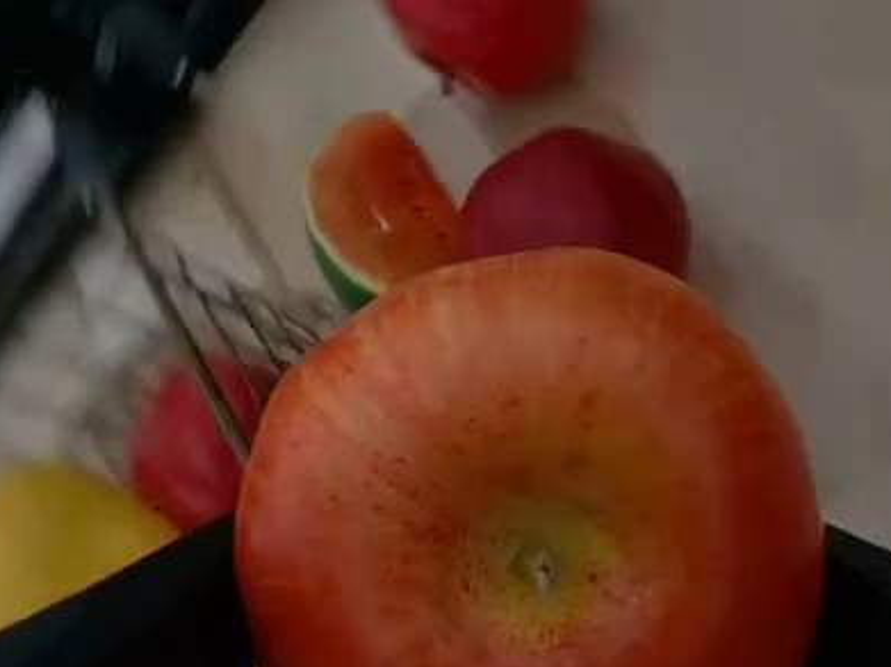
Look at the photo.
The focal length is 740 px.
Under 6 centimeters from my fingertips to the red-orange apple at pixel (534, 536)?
yes
